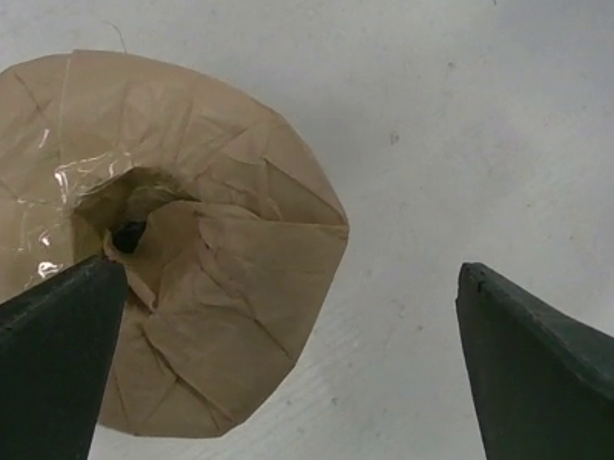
delta depth pixel (458, 123) vs pixel (25, 212), in centimeters?
14.2 cm
Is pixel (132, 112) or pixel (479, 174) the nearer one?
pixel (132, 112)
Need depth of pixel (340, 80) from the camera. (Unit: centimeters)
29.4 cm
What distance is pixel (455, 387) from the camera at, in centimeters?
31.8 cm
From where this photo was taken, how far away is pixel (401, 287), in centimeters?
30.8 cm
Judging from the image, how far is pixel (455, 387) from pixel (479, 174), in centimeters?
10.2 cm
